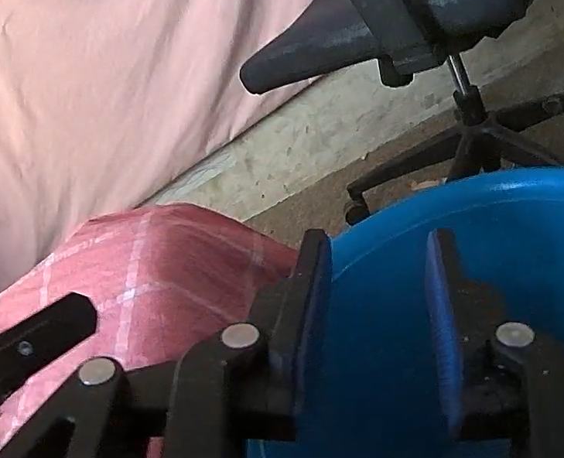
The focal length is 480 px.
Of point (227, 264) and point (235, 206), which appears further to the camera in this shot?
point (235, 206)

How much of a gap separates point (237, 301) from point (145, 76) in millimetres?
902

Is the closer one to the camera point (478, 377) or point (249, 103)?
point (478, 377)

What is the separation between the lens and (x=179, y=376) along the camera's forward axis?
7.6 cm

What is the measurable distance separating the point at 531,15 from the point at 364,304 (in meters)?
1.194

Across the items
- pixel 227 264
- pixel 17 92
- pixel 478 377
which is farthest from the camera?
pixel 17 92

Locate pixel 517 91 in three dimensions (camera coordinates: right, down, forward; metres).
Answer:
(0.623, -0.352, 1.106)

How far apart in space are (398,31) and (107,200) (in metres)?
0.980

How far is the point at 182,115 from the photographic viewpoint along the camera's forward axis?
3.691ft

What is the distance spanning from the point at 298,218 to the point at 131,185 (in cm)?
44.8

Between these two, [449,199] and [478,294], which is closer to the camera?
[478,294]

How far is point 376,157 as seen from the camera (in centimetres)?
125.8

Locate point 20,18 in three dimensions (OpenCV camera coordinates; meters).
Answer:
(-0.680, -0.467, 0.969)

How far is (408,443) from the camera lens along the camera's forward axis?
0.340 m

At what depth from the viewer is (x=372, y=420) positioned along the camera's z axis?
0.310 metres

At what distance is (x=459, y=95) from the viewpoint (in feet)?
2.490

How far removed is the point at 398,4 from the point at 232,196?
35.95 inches

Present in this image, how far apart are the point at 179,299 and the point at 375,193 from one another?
0.876 m

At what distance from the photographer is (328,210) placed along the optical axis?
1190mm

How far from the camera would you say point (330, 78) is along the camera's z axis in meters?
1.172

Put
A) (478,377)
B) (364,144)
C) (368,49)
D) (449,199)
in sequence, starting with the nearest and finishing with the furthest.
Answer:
1. (478,377)
2. (449,199)
3. (368,49)
4. (364,144)

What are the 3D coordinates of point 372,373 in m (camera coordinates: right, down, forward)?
(0.057, 0.099, 0.308)

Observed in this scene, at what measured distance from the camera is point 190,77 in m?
1.082
